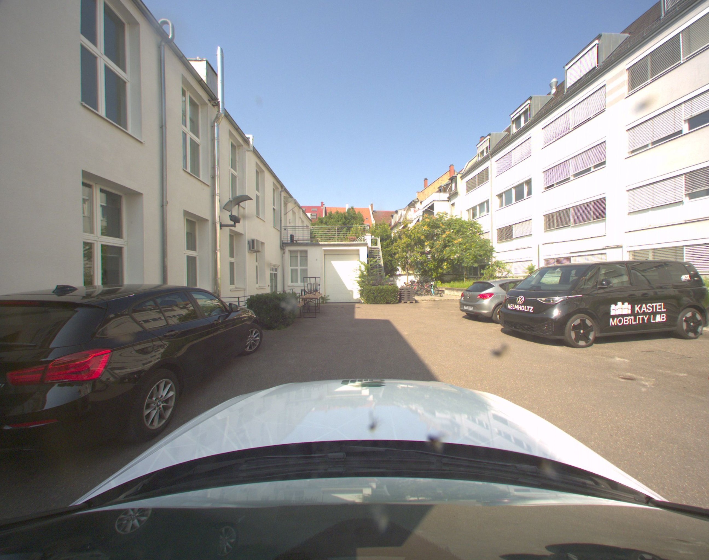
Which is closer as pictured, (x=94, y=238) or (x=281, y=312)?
(x=94, y=238)

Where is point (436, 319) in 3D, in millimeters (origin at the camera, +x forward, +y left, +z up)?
(9802, -2843, -1491)

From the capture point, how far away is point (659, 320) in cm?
610

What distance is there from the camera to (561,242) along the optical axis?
17.4m

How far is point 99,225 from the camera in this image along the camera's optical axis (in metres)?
5.56

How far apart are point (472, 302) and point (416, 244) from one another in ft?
59.3

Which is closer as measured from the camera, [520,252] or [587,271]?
[587,271]

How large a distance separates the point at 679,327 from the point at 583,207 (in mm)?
16669

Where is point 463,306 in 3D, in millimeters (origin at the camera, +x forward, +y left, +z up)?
(9594, -3764, -995)

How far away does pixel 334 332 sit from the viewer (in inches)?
284

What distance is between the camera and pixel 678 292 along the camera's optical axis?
20.4 ft

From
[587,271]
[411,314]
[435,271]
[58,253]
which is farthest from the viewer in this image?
[435,271]

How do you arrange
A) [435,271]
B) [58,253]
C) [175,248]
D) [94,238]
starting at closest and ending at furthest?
1. [58,253]
2. [94,238]
3. [175,248]
4. [435,271]

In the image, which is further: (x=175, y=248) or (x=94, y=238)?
(x=175, y=248)

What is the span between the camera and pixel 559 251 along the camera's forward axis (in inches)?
693

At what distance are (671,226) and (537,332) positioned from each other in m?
12.0

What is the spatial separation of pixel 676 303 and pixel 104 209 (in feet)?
43.0

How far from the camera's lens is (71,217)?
4.66m

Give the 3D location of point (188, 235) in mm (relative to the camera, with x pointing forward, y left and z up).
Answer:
(9019, 5797, 1450)

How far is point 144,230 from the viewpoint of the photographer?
20.6 feet

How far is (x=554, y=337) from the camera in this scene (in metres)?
5.74

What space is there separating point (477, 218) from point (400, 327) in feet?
76.4

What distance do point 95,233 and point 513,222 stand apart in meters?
24.8
